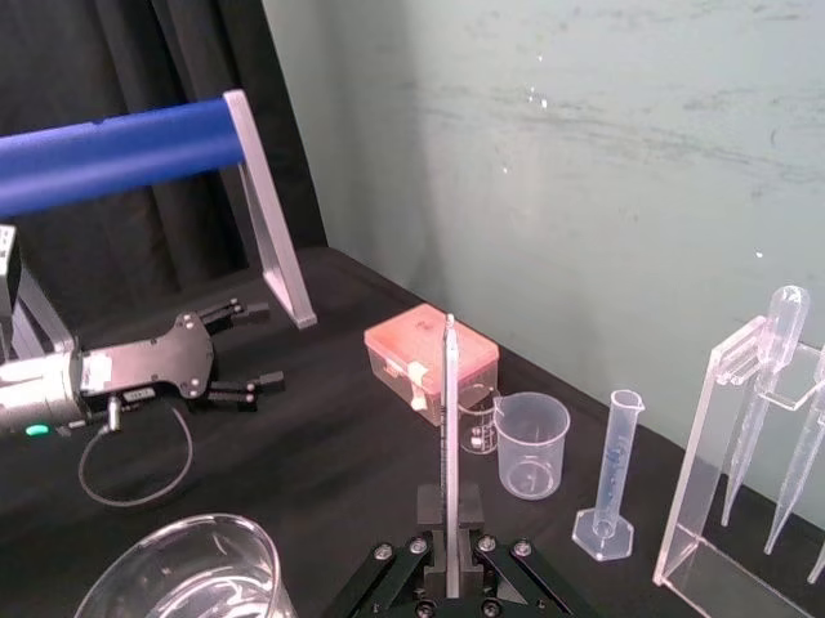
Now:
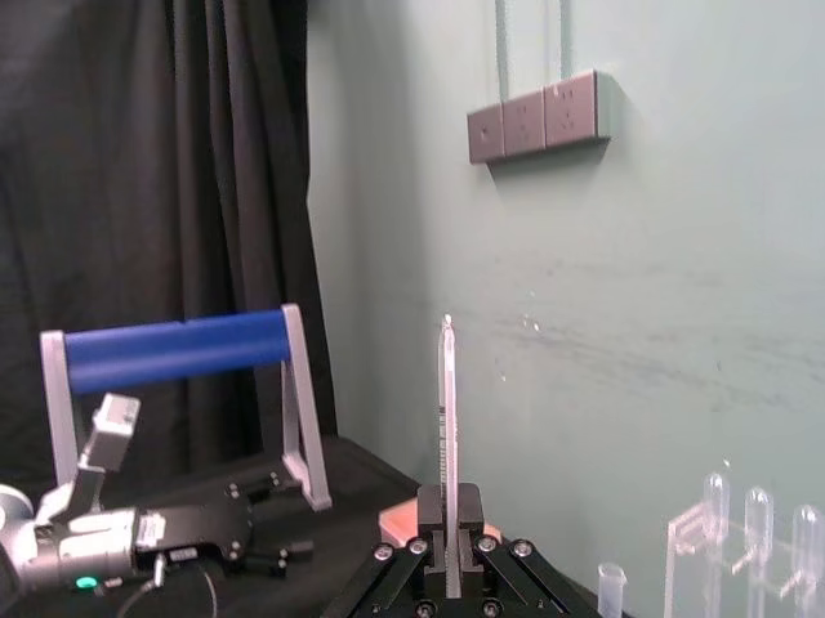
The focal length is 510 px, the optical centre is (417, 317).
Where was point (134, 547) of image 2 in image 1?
[79, 392]
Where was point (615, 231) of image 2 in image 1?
out of view
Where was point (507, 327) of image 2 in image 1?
[509, 106]
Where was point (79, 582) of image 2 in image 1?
[28, 430]
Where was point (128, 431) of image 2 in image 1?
[0, 270]
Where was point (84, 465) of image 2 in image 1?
out of view
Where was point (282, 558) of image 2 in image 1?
[250, 391]
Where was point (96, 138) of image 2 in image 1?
out of view
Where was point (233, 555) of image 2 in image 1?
[194, 393]
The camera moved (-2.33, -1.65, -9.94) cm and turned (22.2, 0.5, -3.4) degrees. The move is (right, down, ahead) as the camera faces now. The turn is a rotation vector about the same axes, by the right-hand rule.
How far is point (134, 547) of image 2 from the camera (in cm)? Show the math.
Same point in image 1: (79, 392)
Lens distortion: small
Without the rotation = (79, 392) rotated by (-22.2, -0.5, 3.4) degrees = (14, 594)
Parallax in x = 14 - 134 = -120 px
Pixels from centre = 14 - 417 = -403 px
Depth = (focal length * move right - pixels from centre * move ahead) / parallax = (510 * (-2.33) - (-403) * (-9.94)) / (-120) = (-1188.3 - 4005.82) / (-120) = -5194.12 / (-120) = 43.3 cm
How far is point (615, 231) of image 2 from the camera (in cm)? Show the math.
Same point in image 1: out of view, so can't triangulate
Depth ≈ 73.0 cm
